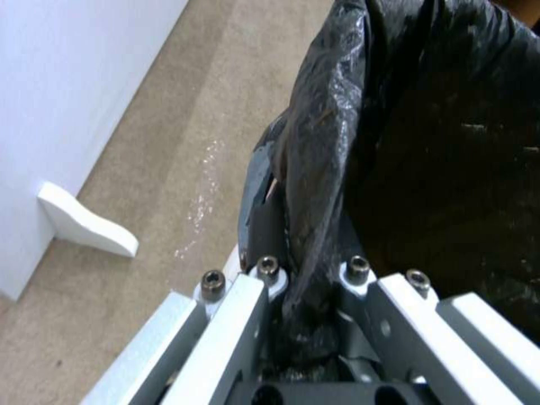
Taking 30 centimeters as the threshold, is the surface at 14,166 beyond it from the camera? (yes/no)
yes

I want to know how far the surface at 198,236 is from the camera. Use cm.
approximately 58.2 centimeters

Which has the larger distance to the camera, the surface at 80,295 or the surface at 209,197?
the surface at 209,197

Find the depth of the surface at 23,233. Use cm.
approximately 42.3 centimeters

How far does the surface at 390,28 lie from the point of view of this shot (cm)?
approximately 12.6 centimeters

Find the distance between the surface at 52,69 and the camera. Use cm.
approximately 41.7 centimeters

